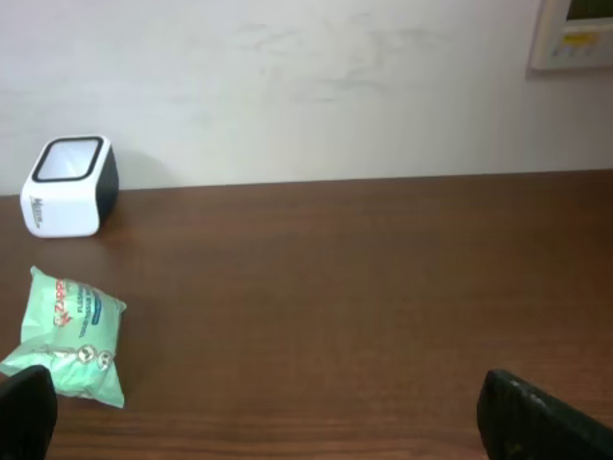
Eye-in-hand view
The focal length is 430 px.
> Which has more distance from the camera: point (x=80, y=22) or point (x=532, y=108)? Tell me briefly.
It's point (x=532, y=108).
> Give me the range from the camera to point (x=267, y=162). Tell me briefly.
24.1 inches from the camera.
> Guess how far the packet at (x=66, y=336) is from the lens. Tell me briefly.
Maybe 11.3 inches.
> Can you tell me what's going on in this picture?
An open gripper with dark fingers faces a mostly bare brown wooden surface, with a pale green packet and a white box-shaped device on the left, in front of a pale wall.
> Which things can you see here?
There is a small white and black device, a mint green packet, a dark brown wooden surface, a pale wall with part of a white panel on it, and two dark gripper fingers.
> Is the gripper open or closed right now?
It's open.
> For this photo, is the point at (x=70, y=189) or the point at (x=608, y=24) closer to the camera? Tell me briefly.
Should be the point at (x=70, y=189).
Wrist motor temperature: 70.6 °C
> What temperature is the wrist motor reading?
70.6 °C
